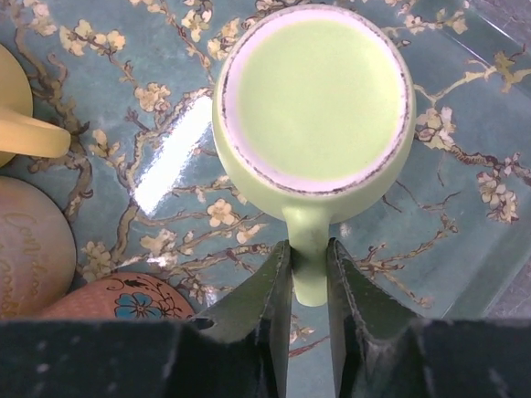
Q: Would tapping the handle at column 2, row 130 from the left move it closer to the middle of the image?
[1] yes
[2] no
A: 1
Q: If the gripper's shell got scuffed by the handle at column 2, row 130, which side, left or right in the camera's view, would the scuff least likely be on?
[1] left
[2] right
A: 2
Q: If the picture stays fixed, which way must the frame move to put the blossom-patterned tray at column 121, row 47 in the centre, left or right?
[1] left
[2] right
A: 1
